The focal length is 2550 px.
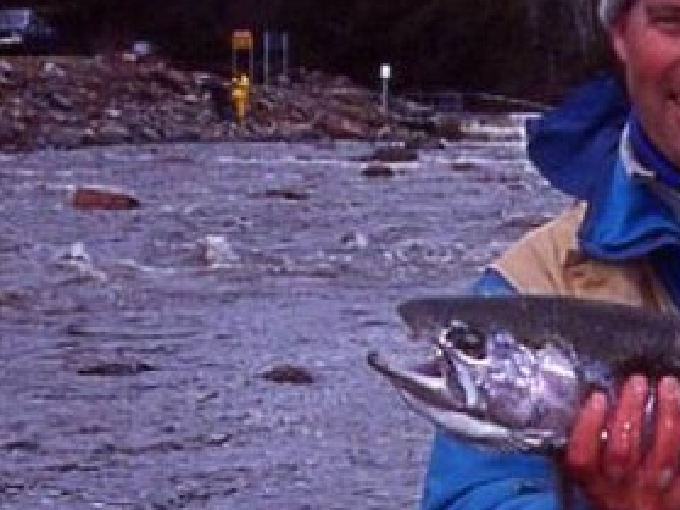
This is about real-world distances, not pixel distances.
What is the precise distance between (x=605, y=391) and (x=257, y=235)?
1963 centimetres

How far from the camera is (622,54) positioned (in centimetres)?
346

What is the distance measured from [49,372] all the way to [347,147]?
29944mm

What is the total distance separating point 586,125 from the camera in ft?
11.7

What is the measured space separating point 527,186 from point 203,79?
23.4 meters

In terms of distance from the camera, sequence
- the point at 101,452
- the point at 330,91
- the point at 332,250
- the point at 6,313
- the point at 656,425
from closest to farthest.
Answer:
the point at 656,425 < the point at 101,452 < the point at 6,313 < the point at 332,250 < the point at 330,91

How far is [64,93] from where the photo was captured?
4521cm

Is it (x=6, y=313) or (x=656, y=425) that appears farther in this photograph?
(x=6, y=313)

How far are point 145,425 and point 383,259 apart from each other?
8419 millimetres

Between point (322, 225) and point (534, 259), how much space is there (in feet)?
67.1

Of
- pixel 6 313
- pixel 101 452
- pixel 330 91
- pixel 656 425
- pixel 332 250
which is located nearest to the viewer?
pixel 656 425

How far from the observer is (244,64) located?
6697 cm

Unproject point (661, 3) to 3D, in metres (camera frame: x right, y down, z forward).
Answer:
(0.43, -0.34, 3.37)

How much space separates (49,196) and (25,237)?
5.23m

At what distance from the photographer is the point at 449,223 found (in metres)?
24.6

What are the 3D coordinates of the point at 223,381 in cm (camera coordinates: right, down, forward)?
(-61, 67, 1365)

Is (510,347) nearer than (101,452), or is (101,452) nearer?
(510,347)

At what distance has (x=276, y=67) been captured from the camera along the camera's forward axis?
70.8 metres

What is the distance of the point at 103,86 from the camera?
48.0m

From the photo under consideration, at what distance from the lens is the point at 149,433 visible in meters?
12.0

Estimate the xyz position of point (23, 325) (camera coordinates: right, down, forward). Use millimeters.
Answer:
(-1928, 433, 16018)

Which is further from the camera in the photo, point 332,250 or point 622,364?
point 332,250

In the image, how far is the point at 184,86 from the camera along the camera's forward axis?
51.7 m
